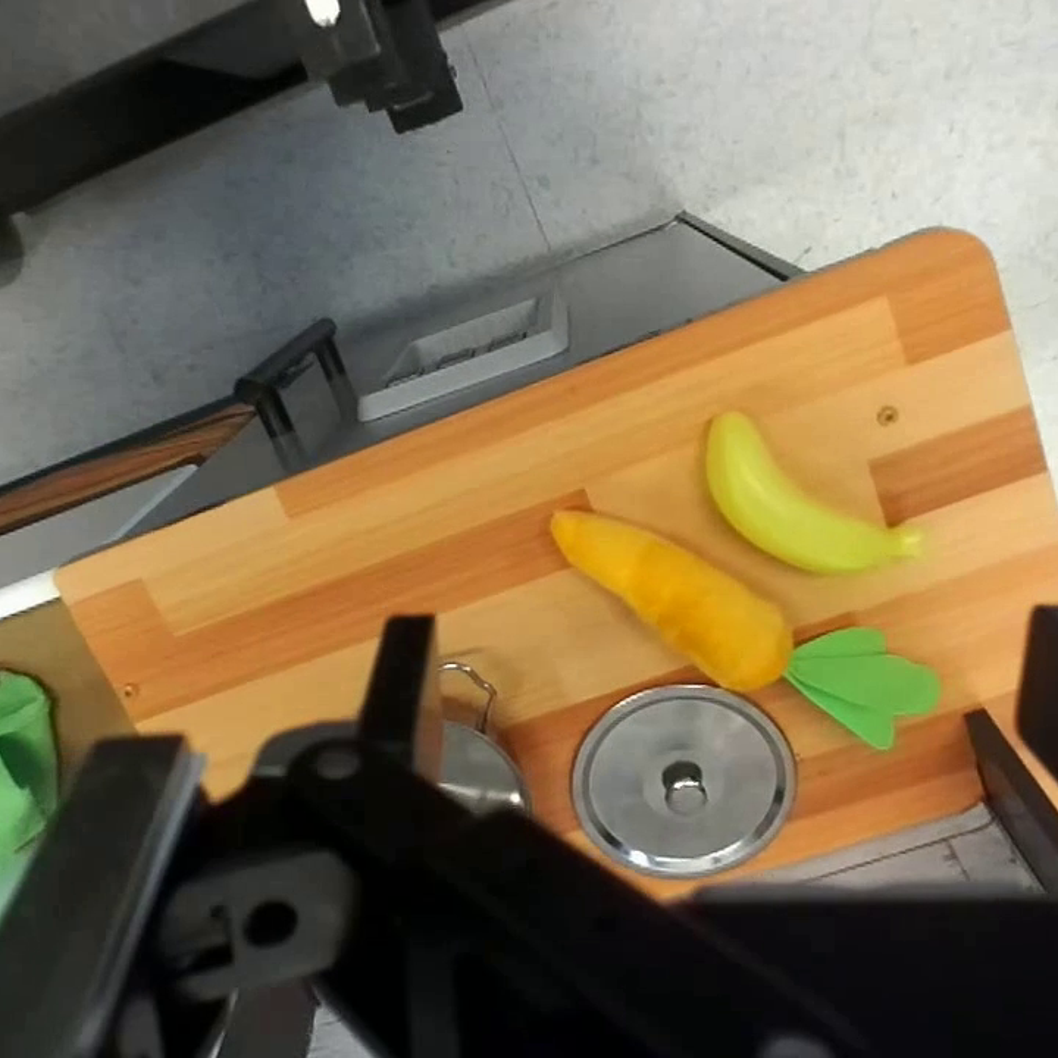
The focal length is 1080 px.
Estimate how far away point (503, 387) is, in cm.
46.8
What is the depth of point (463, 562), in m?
0.444
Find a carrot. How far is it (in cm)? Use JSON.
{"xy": [692, 607], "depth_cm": 41.1}
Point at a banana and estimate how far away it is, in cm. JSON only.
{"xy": [788, 517], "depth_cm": 41.8}
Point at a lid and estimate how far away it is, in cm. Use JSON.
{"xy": [685, 782], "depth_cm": 45.9}
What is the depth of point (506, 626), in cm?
45.2
